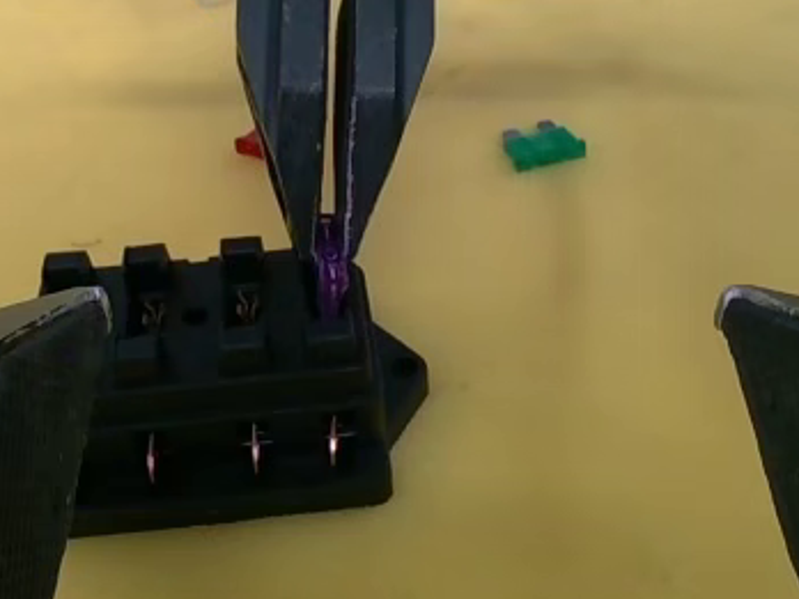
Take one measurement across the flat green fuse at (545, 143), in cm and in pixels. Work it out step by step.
Real size ~ 1.9 cm
Edge pixels: (505, 153), (577, 137)
Apparent size = sqrt((577 - 505)**2 + (153 - 137)**2) = 74 px
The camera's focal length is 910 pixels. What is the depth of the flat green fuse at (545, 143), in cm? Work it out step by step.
Depth = focal length * real size / apparent size = 910 * 1.9 / 74 = 23.4 cm
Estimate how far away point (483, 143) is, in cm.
23.4
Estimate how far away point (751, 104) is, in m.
0.24
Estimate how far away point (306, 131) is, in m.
0.17
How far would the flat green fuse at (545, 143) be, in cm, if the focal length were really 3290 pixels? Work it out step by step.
Depth = focal length * real size / apparent size = 3290 * 1.9 / 74 = 84.5 cm
